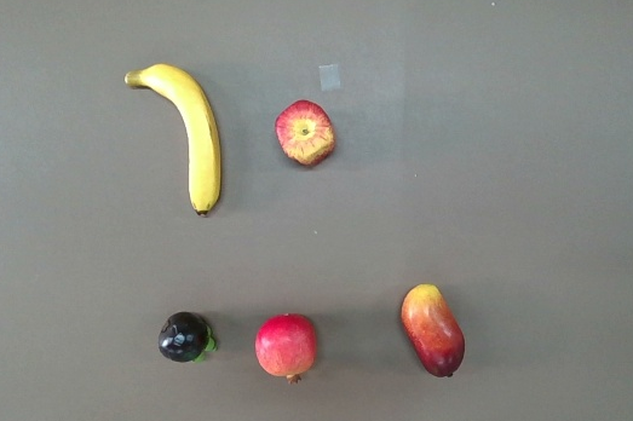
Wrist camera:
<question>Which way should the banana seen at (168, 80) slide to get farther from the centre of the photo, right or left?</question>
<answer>left</answer>
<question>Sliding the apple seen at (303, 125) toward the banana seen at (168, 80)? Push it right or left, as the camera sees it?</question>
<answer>left</answer>
